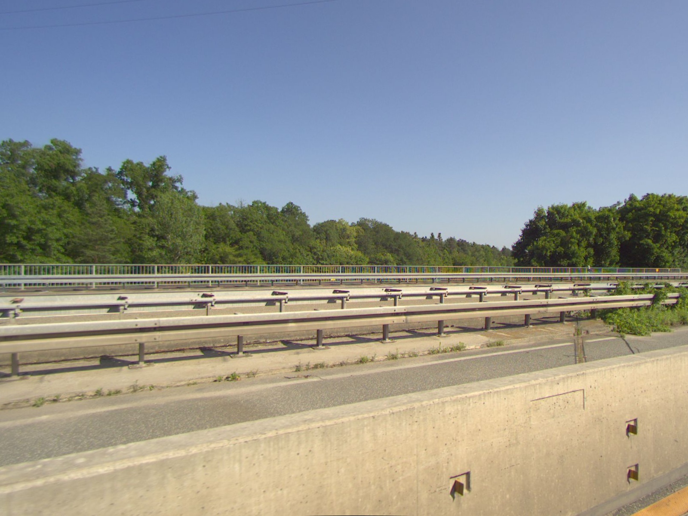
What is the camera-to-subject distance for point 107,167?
69.4 metres

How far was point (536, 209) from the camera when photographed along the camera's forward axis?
45.7 meters

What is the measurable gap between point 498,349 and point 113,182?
63530 millimetres

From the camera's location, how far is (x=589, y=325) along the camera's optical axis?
31.5 feet

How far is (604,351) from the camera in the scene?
7.16m

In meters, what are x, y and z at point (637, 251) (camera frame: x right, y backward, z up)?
(33.96, -47.72, 0.71)

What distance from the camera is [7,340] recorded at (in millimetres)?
4862

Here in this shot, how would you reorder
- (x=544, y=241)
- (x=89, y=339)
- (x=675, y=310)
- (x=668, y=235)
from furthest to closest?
(x=668, y=235), (x=544, y=241), (x=675, y=310), (x=89, y=339)

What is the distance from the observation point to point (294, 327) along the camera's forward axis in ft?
21.5

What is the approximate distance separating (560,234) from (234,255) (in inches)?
1802

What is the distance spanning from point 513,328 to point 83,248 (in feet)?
161

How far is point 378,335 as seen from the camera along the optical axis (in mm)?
7961

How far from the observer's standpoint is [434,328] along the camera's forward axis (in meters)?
8.67

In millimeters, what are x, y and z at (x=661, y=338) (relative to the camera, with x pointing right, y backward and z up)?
(6683, -8627, -1623)

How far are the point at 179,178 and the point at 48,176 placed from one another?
19.5m

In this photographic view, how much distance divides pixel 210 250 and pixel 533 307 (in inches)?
2491

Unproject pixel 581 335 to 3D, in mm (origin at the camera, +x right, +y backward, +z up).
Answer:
(5021, -8736, -1571)

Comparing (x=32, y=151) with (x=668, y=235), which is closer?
(x=668, y=235)

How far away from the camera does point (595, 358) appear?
6.71 meters

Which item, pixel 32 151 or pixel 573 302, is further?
pixel 32 151

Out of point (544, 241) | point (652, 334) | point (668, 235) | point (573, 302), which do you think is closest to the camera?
point (652, 334)

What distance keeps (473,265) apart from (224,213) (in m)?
53.6

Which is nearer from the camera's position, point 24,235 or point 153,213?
point 24,235
